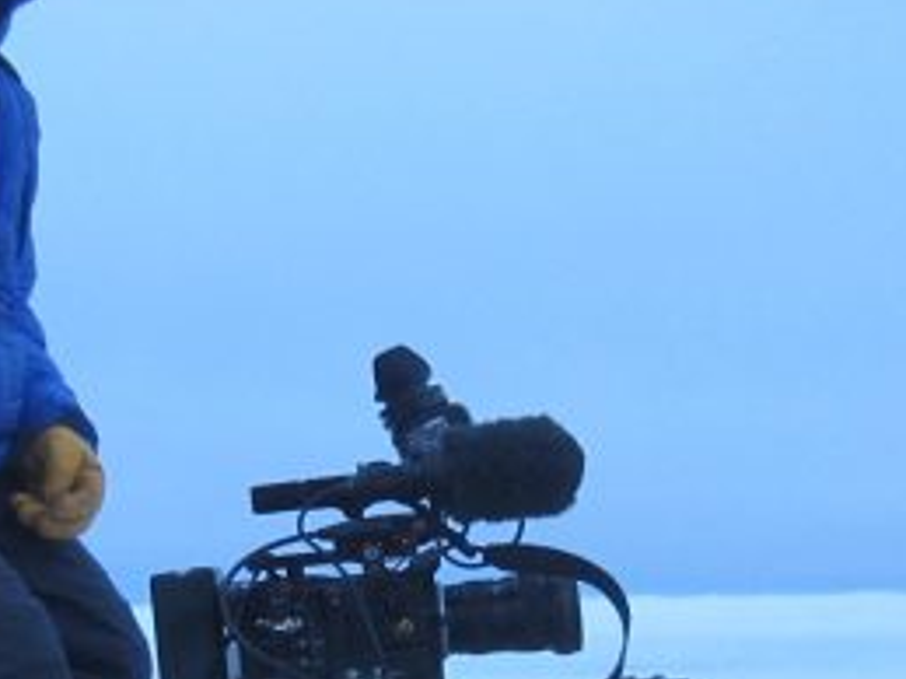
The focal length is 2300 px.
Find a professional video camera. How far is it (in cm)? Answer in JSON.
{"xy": [397, 607], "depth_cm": 210.9}
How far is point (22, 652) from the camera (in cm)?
222.9
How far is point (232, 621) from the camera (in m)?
2.149
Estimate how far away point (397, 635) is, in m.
2.103
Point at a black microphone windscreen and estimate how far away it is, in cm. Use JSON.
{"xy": [508, 470], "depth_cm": 198.9}
